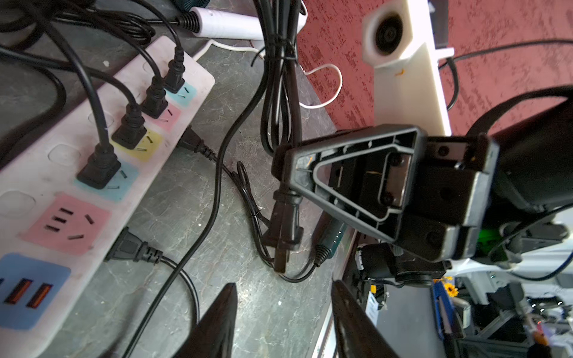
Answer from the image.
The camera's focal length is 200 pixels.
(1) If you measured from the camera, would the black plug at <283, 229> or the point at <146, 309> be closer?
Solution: the black plug at <283, 229>
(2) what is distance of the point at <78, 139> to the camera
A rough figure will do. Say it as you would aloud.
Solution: seventeen centimetres
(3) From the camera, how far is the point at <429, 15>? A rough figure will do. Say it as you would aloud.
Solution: twelve centimetres
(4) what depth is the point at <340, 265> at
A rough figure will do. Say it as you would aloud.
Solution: thirty-nine centimetres
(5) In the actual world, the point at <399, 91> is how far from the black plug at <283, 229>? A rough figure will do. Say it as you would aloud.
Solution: twelve centimetres
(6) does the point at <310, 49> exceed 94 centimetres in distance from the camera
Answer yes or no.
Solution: no
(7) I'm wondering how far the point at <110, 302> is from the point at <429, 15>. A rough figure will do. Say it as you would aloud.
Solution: thirty centimetres
